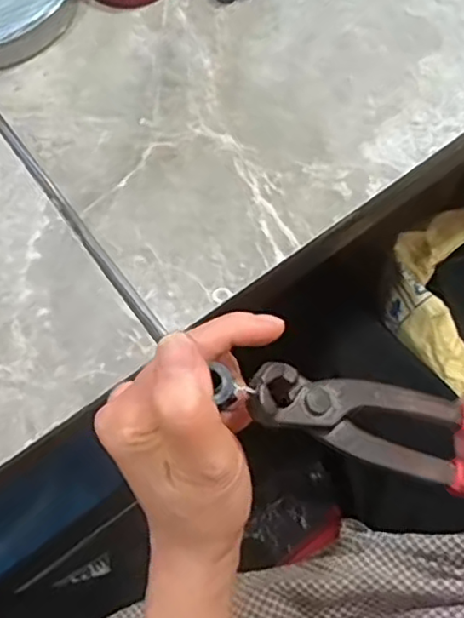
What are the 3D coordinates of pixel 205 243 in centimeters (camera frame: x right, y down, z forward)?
(-1.8, -4.3, 43.1)

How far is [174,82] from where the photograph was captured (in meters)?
0.480

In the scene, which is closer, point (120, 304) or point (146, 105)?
point (120, 304)

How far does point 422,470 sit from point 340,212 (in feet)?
0.708

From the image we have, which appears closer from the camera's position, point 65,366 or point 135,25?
point 65,366

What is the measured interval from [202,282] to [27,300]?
0.115 metres

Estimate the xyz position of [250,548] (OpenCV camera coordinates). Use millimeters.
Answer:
(31, 399, 1068)

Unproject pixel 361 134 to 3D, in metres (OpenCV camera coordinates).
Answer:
(0.091, -0.123, 0.463)

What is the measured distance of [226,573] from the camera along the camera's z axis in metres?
0.287

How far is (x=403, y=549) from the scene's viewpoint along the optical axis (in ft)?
1.722

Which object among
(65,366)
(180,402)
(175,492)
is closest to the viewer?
(180,402)

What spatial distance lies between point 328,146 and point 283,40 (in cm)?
10.0

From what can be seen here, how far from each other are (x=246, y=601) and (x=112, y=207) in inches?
12.94

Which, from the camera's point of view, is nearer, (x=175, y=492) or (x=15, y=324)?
(x=175, y=492)

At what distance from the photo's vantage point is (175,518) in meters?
0.270

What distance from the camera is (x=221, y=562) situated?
11.20 inches

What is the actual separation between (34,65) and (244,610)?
456 millimetres

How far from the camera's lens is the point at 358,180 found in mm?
450

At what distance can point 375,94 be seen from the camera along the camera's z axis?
47.6 cm

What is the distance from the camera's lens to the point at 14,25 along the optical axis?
484 mm

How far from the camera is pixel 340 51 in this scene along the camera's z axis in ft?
1.612

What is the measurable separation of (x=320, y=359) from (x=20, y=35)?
45.9cm

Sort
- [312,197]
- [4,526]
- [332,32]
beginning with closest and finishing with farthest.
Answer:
[312,197]
[332,32]
[4,526]
